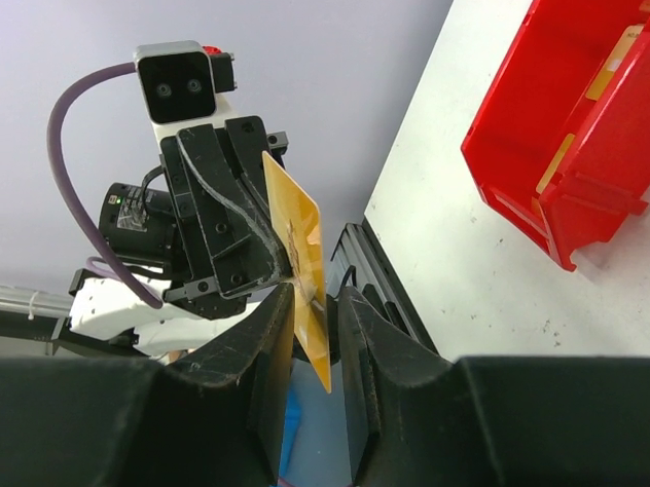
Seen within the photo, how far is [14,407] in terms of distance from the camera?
3.1 centimetres

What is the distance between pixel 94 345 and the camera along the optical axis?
0.474 m

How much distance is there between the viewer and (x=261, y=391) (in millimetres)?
69

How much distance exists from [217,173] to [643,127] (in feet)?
0.812

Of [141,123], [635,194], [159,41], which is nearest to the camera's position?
[635,194]

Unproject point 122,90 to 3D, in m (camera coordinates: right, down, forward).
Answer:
(-0.305, -0.231, 0.605)

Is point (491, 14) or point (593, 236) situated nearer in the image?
point (593, 236)

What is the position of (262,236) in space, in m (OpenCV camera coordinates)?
(-0.026, -0.003, 0.171)

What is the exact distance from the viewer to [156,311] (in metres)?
0.424

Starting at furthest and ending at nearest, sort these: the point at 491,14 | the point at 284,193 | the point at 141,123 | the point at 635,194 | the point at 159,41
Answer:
the point at 141,123 > the point at 159,41 > the point at 491,14 > the point at 635,194 > the point at 284,193

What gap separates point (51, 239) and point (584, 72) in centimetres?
80.9

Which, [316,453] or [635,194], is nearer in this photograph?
[635,194]

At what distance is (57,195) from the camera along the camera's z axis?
2.222 ft

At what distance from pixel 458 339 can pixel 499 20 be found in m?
0.370

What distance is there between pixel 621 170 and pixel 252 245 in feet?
0.756

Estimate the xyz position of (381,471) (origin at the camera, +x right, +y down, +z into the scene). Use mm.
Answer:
(9, 38, 67)

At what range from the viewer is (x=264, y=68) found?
646 mm

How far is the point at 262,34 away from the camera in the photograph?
621mm

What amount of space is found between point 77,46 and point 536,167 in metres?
0.631

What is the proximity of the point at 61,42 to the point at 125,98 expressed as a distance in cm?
10.8

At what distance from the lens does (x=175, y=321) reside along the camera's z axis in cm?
49.8

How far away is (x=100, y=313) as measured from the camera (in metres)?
0.432
